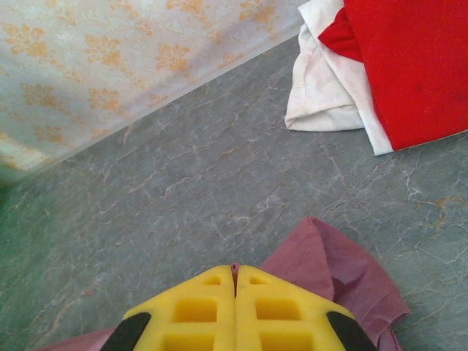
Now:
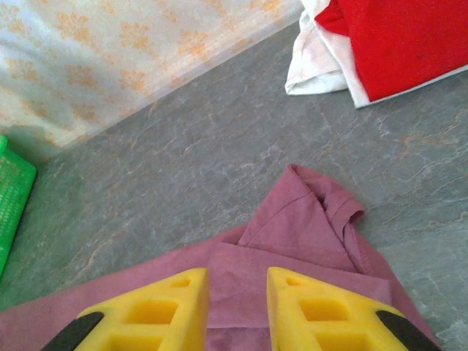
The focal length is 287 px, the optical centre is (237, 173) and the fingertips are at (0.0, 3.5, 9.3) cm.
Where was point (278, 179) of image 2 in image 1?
[281, 240]
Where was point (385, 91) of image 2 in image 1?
[413, 137]
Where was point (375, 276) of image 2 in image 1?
out of view
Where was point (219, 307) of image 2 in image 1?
out of view
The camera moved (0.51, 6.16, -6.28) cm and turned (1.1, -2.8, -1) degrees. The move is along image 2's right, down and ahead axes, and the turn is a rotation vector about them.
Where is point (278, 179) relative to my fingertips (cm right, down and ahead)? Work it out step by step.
Match in image 1: (281, 240)
Lens distortion: small
With the camera's turn undone = (281, 240) rotated by (-1.1, 2.8, 1) degrees = (294, 247)
Shift in y = 247 - 179 = 68 px
Pixels from centre = 247 - 173 = 74 px
Depth = (focal length × move down - pixels from centre × move ahead) / shift = (287 × 6.16 - 74 × (-6.28)) / 68 = (1767.92 - (-464.72)) / 68 = 2232.64 / 68 = 32.8 cm
Right of the camera = (x - centre x) × depth / focal length = (278 - 237) × 32.8 / 287 = 4.7 cm
Down from the camera = (y - centre y) × depth / focal length = (179 - 173) × 32.8 / 287 = 0.7 cm
Offset = (right, down, depth) - fingertips = (4.7, 0.7, 32.8) - (0.0, 3.5, 9.3) = (4.7, -2.8, 23.5) cm
If I closed now, would that point be between the fingertips? no
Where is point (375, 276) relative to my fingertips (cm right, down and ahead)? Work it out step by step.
Match in image 1: out of view, so can't triangulate
Depth by eye ≈ 22.1 cm
Right of the camera ≈ 10.8 cm
Down from the camera ≈ 8.1 cm
Offset = (right, down, depth) - fingertips = (10.8, 8.1, 22.1) - (0.0, 3.5, 9.3) = (10.8, 4.6, 12.8) cm
If I closed now, would that point be between the fingertips? no
